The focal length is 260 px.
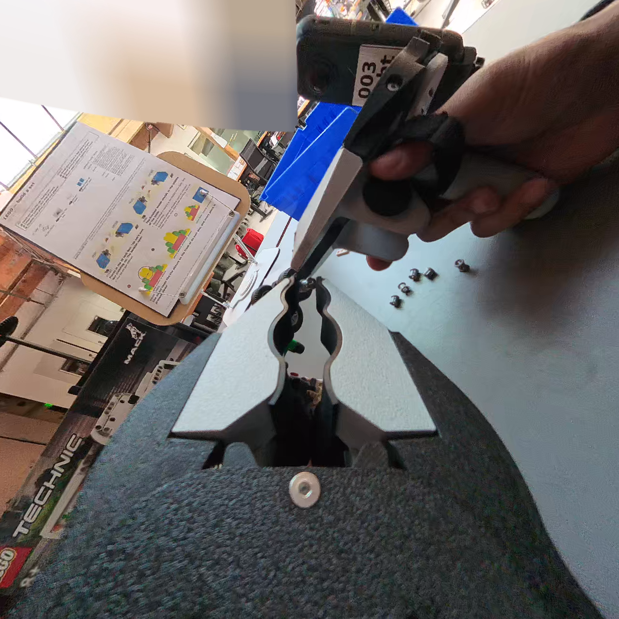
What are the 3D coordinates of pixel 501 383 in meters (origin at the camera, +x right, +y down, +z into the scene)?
(0.108, 0.042, 0.146)

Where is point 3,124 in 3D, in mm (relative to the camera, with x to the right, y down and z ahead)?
(-5533, -3340, 4699)

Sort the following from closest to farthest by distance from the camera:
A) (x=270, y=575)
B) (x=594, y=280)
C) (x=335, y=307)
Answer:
1. (x=270, y=575)
2. (x=335, y=307)
3. (x=594, y=280)

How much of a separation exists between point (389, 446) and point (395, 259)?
0.134 meters

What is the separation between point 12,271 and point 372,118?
297.26 inches

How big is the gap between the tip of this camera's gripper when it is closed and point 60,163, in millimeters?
755

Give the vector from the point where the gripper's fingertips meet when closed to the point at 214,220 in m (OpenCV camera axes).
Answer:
(-0.198, -0.171, 0.387)

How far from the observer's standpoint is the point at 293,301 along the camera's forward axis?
12.2 centimetres

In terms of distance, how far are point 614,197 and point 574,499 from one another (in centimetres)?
15.9

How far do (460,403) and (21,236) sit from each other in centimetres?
81.5

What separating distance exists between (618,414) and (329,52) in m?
0.255

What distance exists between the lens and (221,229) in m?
0.519

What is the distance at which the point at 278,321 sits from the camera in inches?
3.97

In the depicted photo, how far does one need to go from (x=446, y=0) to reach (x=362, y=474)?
4679 mm

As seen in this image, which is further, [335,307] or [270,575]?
[335,307]

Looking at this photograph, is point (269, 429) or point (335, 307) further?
point (335, 307)

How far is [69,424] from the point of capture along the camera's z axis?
36.9 centimetres

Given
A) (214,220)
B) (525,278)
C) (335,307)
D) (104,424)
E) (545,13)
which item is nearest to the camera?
(335,307)

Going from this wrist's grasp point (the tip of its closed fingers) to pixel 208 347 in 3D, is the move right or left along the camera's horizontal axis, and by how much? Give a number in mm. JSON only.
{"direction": "left", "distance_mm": 35}

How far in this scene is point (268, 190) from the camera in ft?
1.627

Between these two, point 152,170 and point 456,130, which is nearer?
point 456,130

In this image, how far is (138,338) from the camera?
43.1 centimetres

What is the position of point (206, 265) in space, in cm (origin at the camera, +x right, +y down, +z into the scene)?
(-20.5, -8.8, 51.6)

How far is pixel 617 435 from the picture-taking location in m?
0.106

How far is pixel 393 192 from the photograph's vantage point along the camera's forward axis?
0.138 metres

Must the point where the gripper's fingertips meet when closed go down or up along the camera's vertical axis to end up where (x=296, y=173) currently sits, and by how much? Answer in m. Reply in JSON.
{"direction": "up", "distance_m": 0.212}

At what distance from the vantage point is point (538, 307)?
14.9 centimetres
